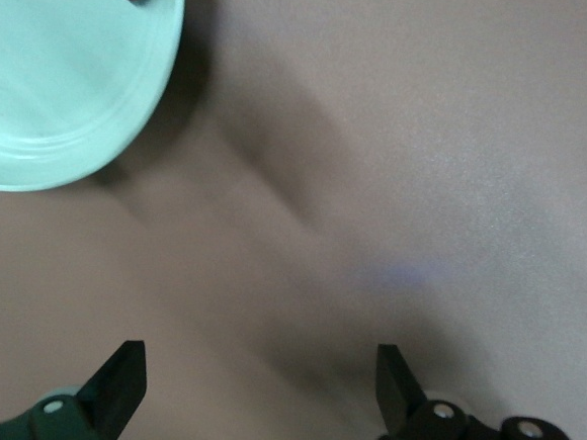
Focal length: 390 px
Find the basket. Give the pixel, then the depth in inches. I don't see any basket in this image.
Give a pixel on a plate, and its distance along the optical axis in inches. (51, 92), 7.6 inches
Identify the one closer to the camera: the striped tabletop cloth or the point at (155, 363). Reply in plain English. I don't see the striped tabletop cloth anywhere in the frame.
